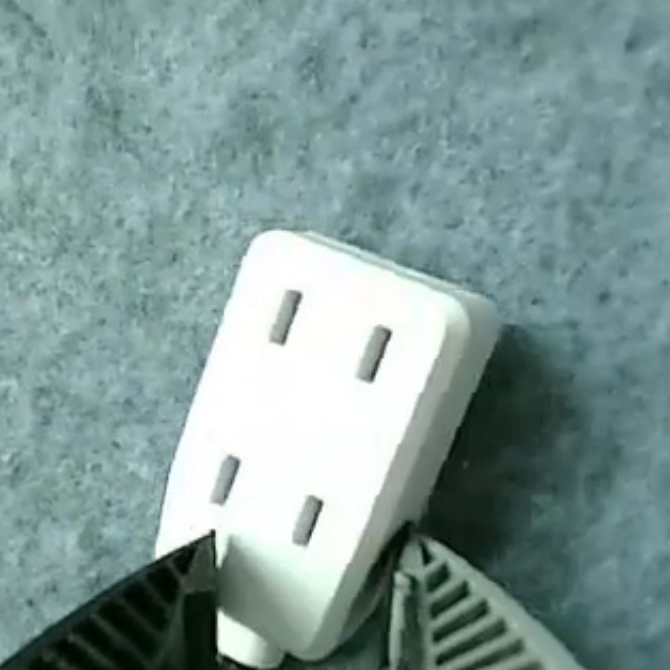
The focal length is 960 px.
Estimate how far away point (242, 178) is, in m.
0.138
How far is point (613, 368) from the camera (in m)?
0.126
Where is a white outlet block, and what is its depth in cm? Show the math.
Position in the image: (333, 417)
Opposite edges: (232, 658), (384, 261)
Span in the image = √((384 - 232)² + (658 - 261)²) = 425 px
Physical span ≈ 5.7 cm
Depth = focal length × physical span / span in the image = 960 × 5.7 / 425 = 12.9 cm
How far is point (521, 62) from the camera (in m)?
0.127
